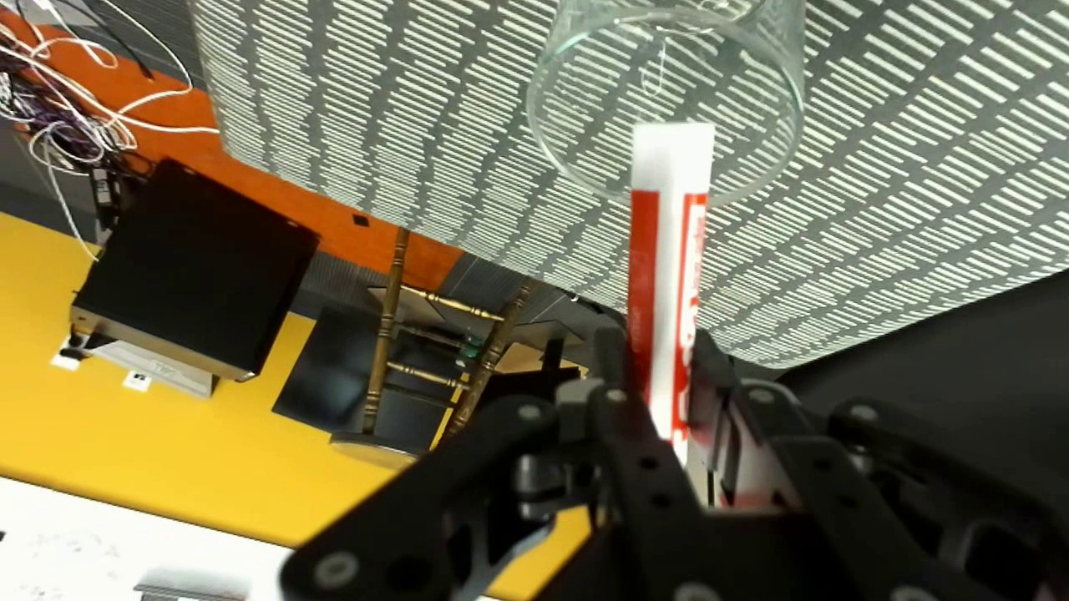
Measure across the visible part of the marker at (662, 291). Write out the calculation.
Real size ≈ 1.6 cm
Endpoints: (630, 289), (697, 294)
Size in the image = sqrt((697 - 630)^2 + (294 - 289)^2) = 67 px
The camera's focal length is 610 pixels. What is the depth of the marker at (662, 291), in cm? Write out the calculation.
Depth = focal length * real size / size in the image = 610 * 1.6 / 67 = 14.6 cm
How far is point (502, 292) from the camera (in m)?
1.820
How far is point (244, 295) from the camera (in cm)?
173.1
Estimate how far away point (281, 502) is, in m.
2.120
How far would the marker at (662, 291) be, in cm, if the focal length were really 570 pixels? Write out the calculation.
Depth = focal length * real size / size in the image = 570 * 1.6 / 67 = 13.6 cm
